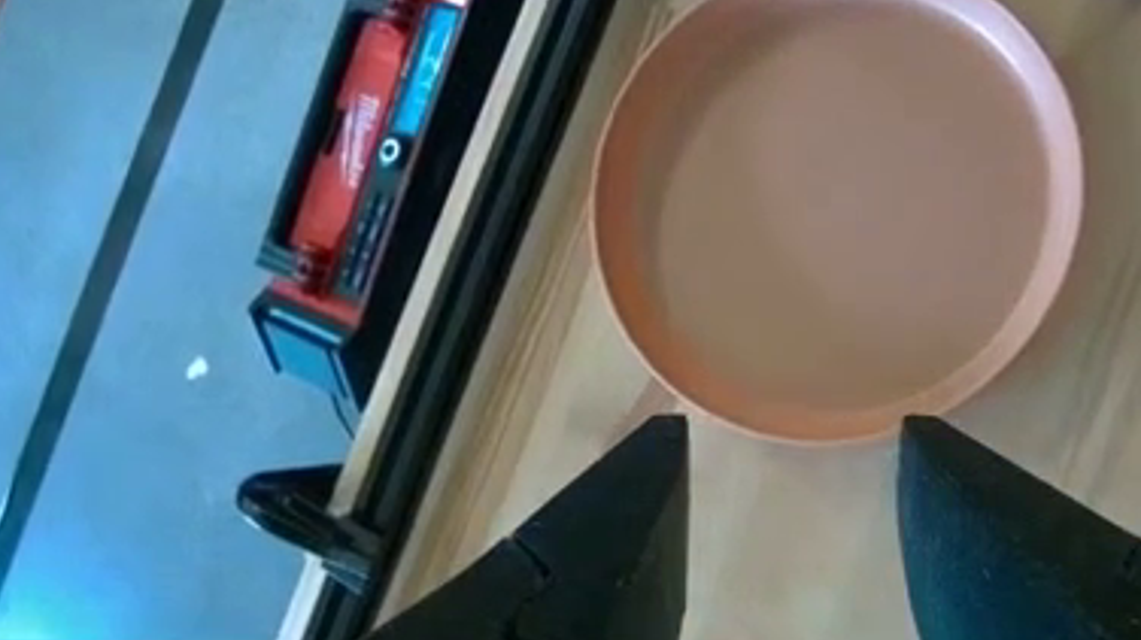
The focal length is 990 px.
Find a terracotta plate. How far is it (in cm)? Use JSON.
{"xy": [836, 204], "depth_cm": 38.3}
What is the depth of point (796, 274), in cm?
38.5
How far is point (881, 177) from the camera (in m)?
0.378
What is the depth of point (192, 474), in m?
1.621
